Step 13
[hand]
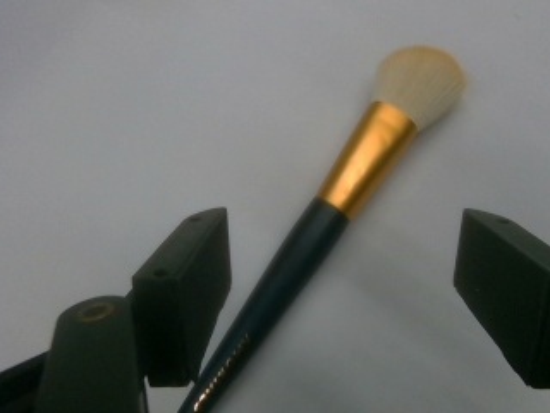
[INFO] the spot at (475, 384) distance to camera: 13 centimeters
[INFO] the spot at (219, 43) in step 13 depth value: 18 centimeters
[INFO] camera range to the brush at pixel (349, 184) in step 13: 14 centimeters
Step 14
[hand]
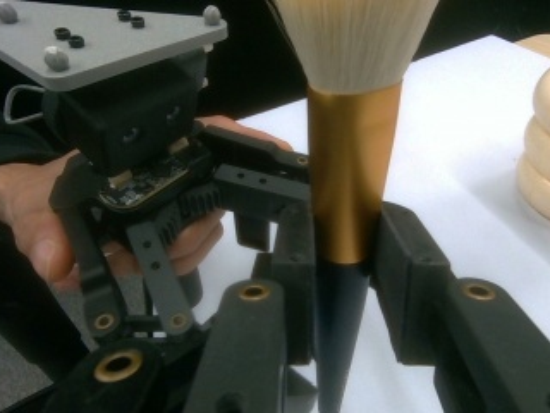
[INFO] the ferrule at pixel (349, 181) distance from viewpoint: 8 centimeters
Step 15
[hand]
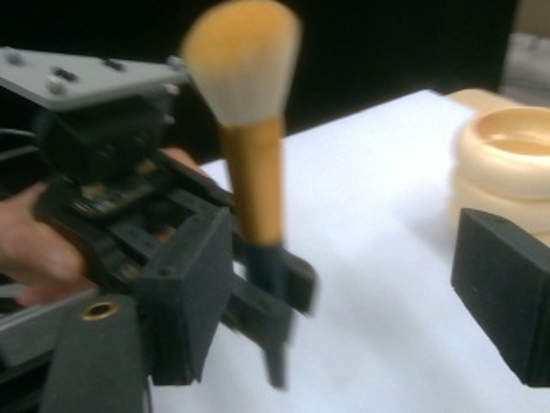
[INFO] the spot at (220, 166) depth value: 49 centimeters
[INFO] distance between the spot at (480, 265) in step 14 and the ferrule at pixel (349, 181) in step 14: 22 centimeters
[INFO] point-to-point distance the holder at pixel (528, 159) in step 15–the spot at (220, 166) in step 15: 35 centimeters
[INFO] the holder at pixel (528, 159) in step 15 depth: 23 centimeters
